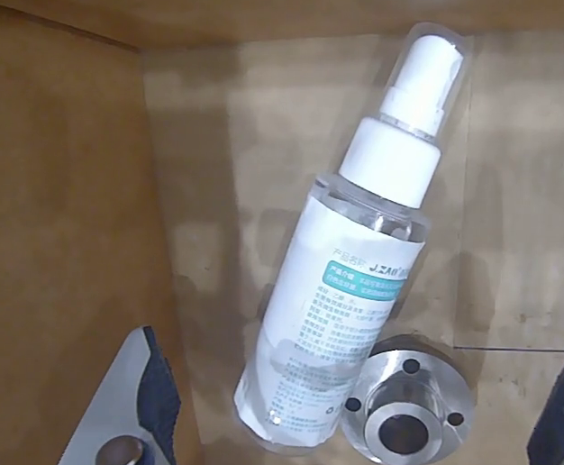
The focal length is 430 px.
the surface at (x=402, y=313) observed depth ... 6.3 inches
est. distance the surface at (x=114, y=235) to the surface at (x=80, y=124) ... 1.4 inches
farther of the surface at (x=133, y=217) and the surface at (x=136, y=423) ... The surface at (x=133, y=217)
lens-to-surface at (x=250, y=97) distance ... 6.6 inches
direct distance the surface at (x=419, y=126)–the surface at (x=136, y=423) ... 4.1 inches
line length the surface at (x=133, y=217) to the surface at (x=402, y=313) ... 4.0 inches
depth at the surface at (x=114, y=235) ... 6.3 inches
the surface at (x=419, y=126) distance from viewpoint ... 5.0 inches
